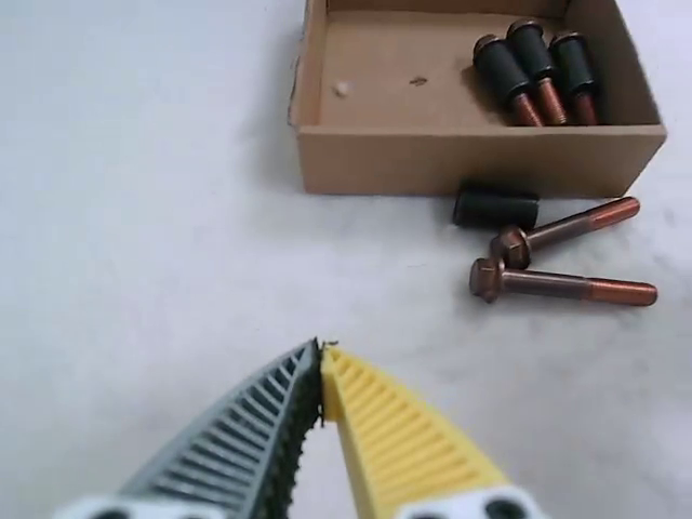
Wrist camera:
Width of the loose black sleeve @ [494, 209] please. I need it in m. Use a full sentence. From the image, the width of the loose black sleeve @ [494, 209] is estimated at 0.024 meters.
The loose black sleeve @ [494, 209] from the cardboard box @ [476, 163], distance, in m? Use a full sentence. As the crow flies, the loose black sleeve @ [494, 209] to the cardboard box @ [476, 163] is 0.029 meters.
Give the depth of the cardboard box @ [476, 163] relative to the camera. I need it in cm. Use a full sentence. The camera is separated from the cardboard box @ [476, 163] by 28.7 centimeters.
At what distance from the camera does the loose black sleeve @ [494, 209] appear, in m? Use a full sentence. From where the picture was taken, the loose black sleeve @ [494, 209] is about 0.287 meters away.
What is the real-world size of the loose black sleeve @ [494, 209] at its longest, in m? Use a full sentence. Measured end to end, the loose black sleeve @ [494, 209] is approximately 0.047 meters.
